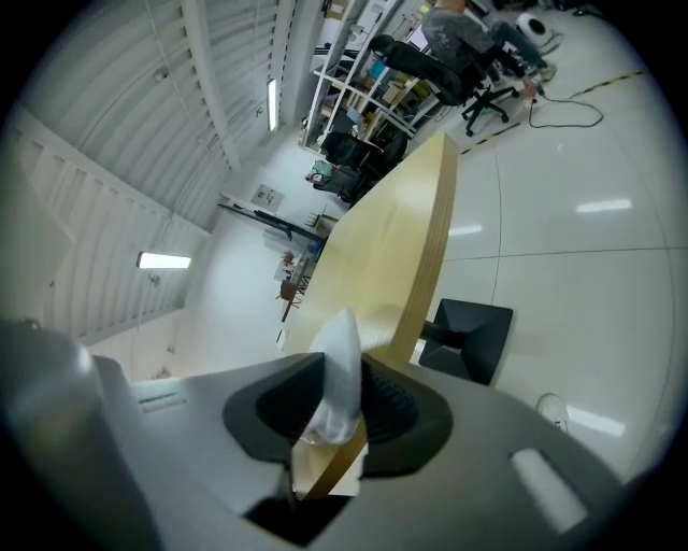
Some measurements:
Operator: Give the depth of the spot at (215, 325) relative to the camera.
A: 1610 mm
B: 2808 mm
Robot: B
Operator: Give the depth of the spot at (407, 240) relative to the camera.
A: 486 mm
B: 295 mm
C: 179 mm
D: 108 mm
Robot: C
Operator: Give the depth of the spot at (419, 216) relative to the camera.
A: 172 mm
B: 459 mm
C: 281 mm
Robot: A
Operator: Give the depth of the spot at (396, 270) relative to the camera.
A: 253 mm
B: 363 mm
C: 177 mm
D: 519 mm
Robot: C
